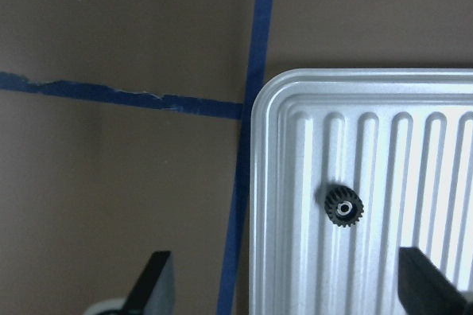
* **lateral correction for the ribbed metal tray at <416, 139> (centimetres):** right 8.4
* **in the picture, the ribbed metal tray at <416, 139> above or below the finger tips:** above
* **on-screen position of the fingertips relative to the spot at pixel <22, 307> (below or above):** above
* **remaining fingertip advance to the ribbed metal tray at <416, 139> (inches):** 2.6
